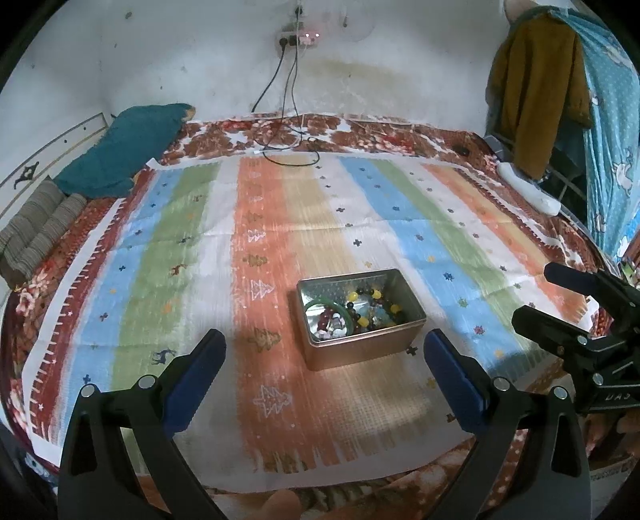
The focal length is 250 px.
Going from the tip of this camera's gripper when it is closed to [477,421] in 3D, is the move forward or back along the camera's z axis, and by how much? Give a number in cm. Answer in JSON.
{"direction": "back", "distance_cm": 7.5}

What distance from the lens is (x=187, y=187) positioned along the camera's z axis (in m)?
0.562

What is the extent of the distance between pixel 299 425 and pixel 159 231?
44.7 centimetres

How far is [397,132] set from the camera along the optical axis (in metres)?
0.982

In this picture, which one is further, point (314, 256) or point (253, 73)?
point (253, 73)

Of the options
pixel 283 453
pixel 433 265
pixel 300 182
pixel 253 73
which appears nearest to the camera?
pixel 283 453

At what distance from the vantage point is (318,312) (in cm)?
33.6

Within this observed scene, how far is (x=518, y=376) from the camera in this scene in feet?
0.849

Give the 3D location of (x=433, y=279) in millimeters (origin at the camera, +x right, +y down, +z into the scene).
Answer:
(191, 28, 402)

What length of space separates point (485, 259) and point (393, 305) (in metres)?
0.303

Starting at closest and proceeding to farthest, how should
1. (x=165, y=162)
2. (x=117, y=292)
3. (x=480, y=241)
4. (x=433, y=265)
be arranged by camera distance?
(x=117, y=292), (x=433, y=265), (x=480, y=241), (x=165, y=162)

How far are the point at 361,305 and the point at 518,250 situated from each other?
51.1cm

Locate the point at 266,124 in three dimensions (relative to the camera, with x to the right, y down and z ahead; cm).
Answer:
(-24.3, -58.9, 90.0)

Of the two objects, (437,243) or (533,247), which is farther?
(533,247)

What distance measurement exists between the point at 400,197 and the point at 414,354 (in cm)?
44.5

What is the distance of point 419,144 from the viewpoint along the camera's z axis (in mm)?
960

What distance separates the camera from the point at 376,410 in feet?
0.773

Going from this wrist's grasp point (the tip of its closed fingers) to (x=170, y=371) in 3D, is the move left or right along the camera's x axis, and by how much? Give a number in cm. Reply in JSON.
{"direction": "left", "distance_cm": 5.7}

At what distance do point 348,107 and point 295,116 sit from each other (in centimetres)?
26.0

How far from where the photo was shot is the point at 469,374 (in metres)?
0.071

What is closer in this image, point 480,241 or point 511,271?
point 511,271

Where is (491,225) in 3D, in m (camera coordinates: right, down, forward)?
(0.484, -0.111, 0.589)

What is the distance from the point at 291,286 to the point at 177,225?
11.53 inches

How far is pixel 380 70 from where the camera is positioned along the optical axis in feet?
2.829

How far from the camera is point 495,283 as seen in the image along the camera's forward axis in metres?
0.411

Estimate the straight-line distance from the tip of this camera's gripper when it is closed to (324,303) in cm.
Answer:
20.3

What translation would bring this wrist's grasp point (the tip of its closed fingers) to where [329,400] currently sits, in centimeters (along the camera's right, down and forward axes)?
(0.5, 11.7, 11.4)
